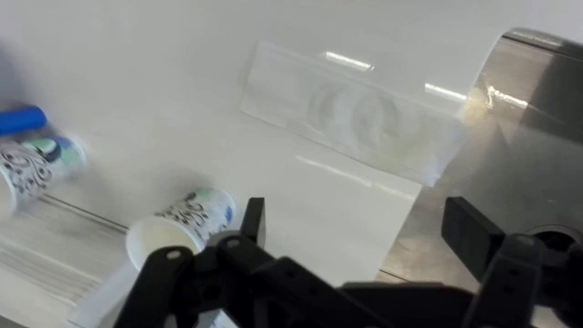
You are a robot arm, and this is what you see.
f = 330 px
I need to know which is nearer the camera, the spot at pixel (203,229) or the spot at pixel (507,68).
the spot at pixel (203,229)
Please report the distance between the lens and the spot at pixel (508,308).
about 3.0 inches
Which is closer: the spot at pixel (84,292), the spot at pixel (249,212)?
the spot at pixel (249,212)
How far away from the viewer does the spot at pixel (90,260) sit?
about 19.9 inches
